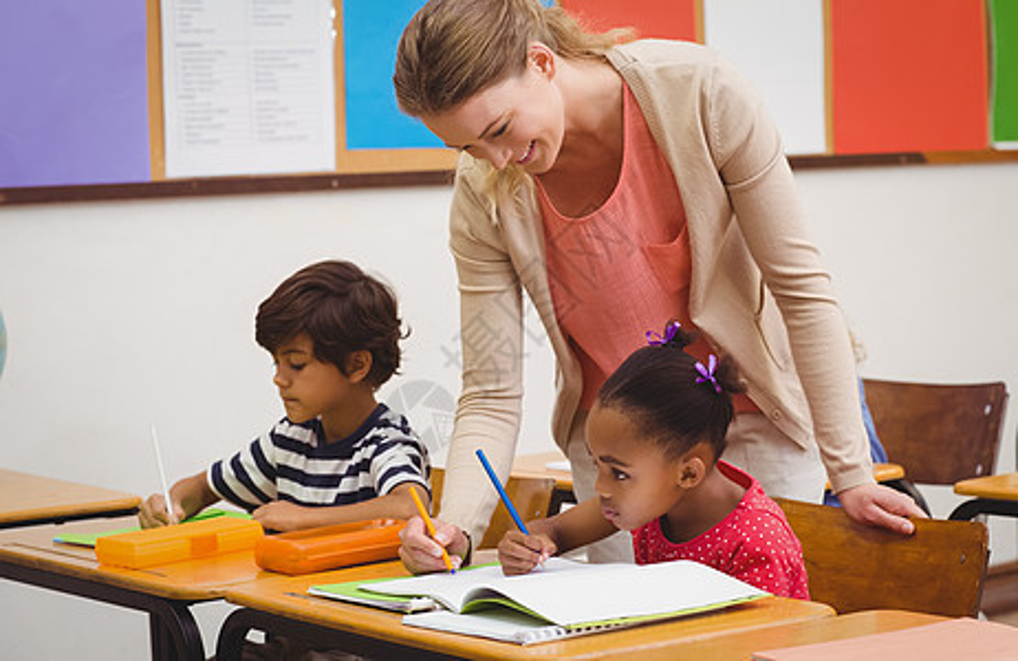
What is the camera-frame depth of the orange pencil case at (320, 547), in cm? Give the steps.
Edge pixels: (255, 560), (400, 540)
True span parallel to the image plane ≈ 15.4 cm
Span in the image = √((400 − 255)² + (560 − 540)²) = 146 px
Focal length ≈ 2610 px
Depth = focal length × true span ÷ span in the image = 2610 × 15.4 ÷ 146 = 275.3 cm
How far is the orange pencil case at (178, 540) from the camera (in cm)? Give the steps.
Edge pixels: (95, 557), (263, 529)
True span parallel to the image plane ≈ 18.6 cm
Span in the image = √((263 − 95)² + (557 − 529)²) = 170 px
Depth = focal length × true span ÷ span in the image = 2610 × 18.6 ÷ 170 = 285.6 cm
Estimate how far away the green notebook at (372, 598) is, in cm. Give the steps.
Edge pixels: (316, 585), (437, 608)
True span parallel to the image plane ≈ 11.8 cm
Span in the image = √((437 − 316)² + (608 − 585)²) = 123 px
Depth = focal length × true span ÷ span in the image = 2610 × 11.8 ÷ 123 = 250.4 cm
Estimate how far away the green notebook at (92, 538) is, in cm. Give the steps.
Edge pixels: (60, 543), (243, 513)
True span parallel to the image plane ≈ 21.2 cm
Span in the image = √((243 − 60)² + (543 − 513)²) = 185 px
Depth = focal length × true span ÷ span in the image = 2610 × 21.2 ÷ 185 = 299.1 cm
